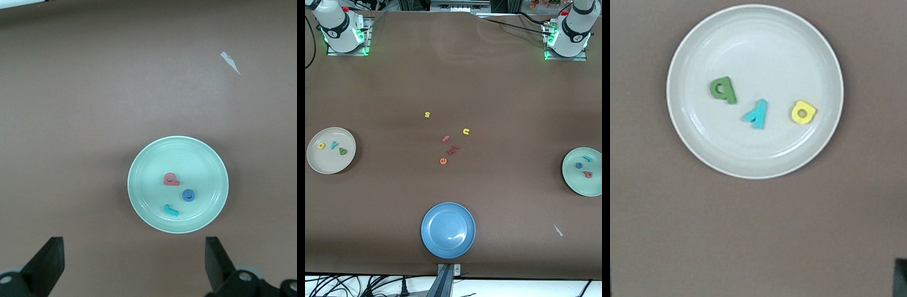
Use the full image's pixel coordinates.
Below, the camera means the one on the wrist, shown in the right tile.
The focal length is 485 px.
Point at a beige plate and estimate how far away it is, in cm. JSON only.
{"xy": [754, 41], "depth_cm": 55.5}
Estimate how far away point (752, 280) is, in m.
0.603
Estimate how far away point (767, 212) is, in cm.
59.0
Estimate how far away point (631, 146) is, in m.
0.582
